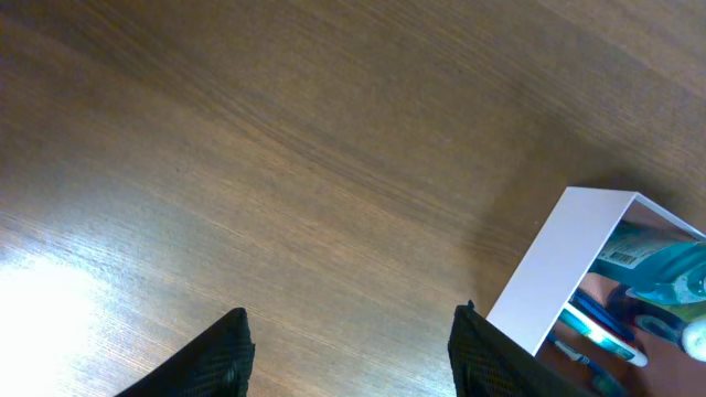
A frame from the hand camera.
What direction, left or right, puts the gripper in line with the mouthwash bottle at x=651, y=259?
Right
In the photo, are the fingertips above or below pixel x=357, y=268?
Below
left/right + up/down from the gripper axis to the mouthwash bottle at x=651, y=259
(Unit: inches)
Right by 10.2 in, down by 4.4 in
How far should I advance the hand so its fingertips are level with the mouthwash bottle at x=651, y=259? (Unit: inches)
7.3 in
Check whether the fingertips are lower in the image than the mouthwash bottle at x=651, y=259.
Yes
